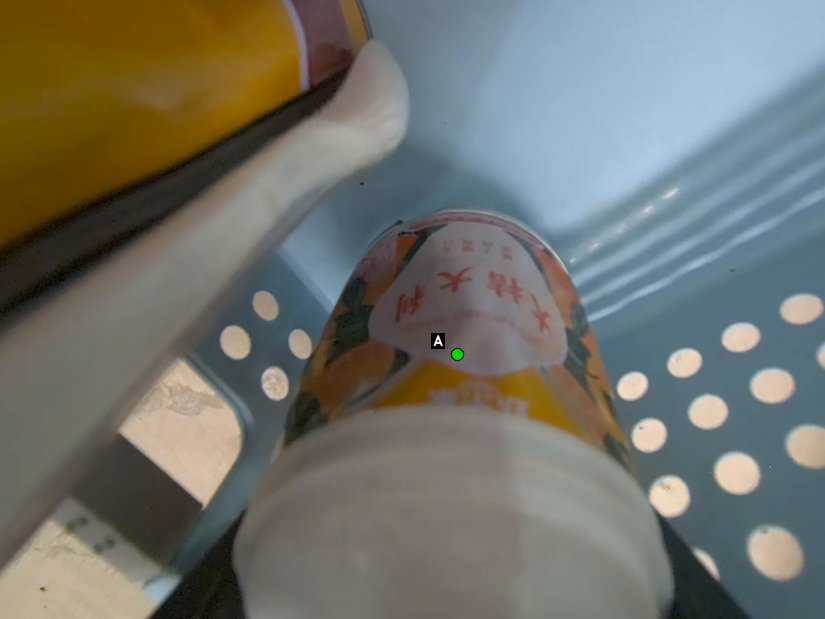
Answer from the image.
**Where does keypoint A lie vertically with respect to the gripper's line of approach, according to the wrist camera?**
In tool coordinates, the vertical delta from the gripper's pointing axis to keypoint A is 1.7 inches up.

